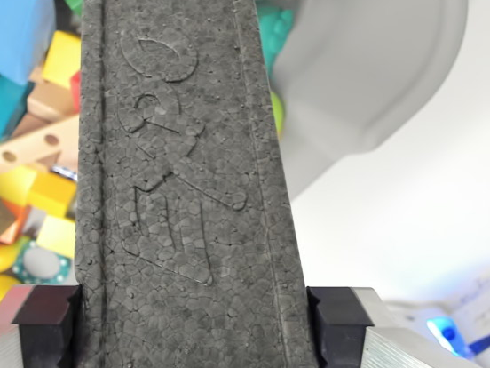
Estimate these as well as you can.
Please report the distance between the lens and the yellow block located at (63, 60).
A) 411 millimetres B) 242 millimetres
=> A)
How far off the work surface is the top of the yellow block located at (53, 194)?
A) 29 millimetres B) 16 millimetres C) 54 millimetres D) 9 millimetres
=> A)
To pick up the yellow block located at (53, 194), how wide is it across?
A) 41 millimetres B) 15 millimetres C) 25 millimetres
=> A)
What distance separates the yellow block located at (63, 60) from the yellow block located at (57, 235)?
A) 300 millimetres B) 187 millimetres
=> B)
